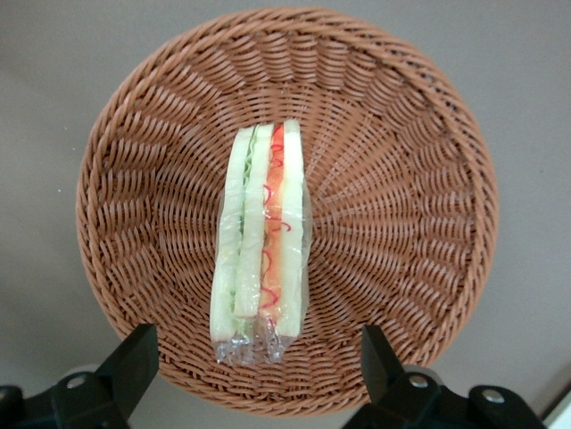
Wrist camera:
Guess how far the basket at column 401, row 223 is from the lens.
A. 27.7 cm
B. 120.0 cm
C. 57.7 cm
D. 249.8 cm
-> A
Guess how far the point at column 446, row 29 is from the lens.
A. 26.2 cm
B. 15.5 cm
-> A
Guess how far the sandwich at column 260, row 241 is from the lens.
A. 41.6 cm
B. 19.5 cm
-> B
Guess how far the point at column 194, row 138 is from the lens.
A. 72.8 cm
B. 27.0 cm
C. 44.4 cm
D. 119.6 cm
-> B
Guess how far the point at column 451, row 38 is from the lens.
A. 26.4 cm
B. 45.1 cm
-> A
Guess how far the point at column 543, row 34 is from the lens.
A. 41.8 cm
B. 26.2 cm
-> B
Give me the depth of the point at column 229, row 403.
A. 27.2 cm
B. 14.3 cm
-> A
